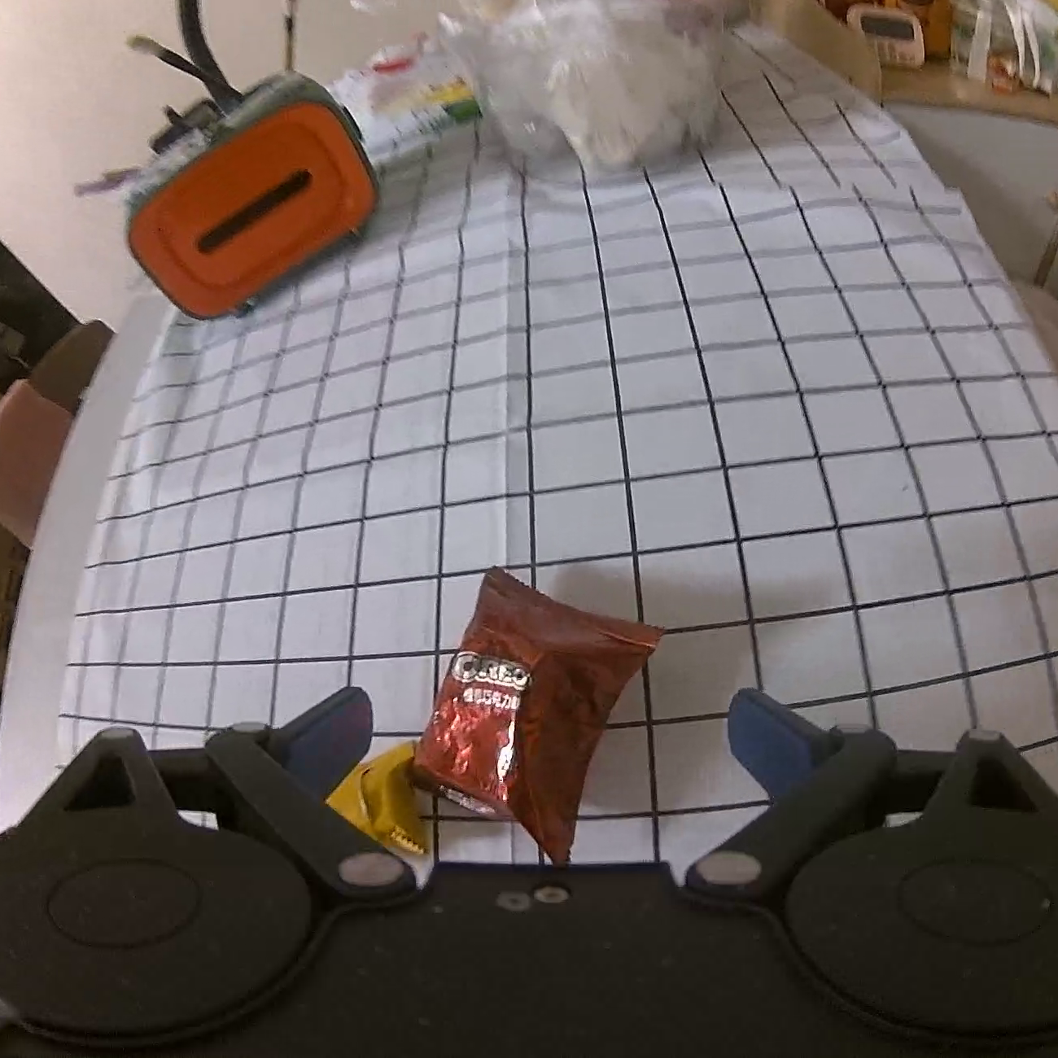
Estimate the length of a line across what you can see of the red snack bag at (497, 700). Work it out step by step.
Actual span ≈ 6.3 cm
Edges: (444, 678), (596, 741)
Apparent span = √((596 - 444)² + (741 - 678)²) = 165 px
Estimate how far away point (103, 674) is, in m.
0.32
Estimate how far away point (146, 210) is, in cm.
30.5
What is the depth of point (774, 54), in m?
0.44
